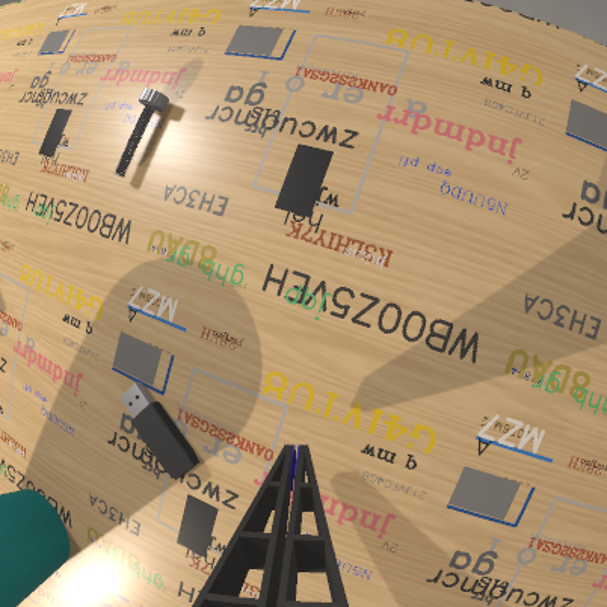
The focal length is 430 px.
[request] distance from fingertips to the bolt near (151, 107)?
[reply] 17 cm
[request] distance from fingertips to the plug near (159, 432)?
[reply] 6 cm
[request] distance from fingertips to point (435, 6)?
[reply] 20 cm
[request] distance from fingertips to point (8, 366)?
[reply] 18 cm
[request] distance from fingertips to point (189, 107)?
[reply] 16 cm
